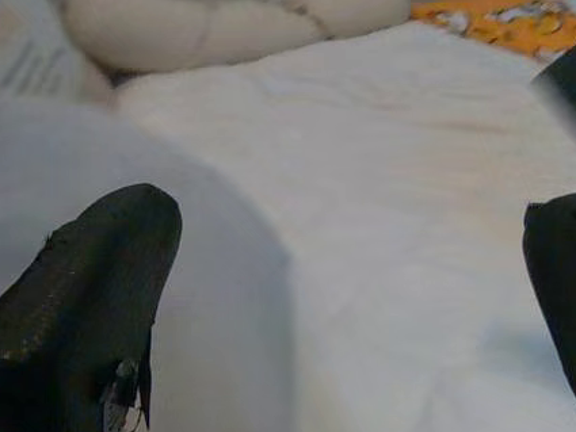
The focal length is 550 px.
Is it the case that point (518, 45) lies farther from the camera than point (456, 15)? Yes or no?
no
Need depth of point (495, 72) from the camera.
87.7 cm
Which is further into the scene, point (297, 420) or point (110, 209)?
point (297, 420)
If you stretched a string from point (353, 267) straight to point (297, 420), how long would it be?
16.2 cm
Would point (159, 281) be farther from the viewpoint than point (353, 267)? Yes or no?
no
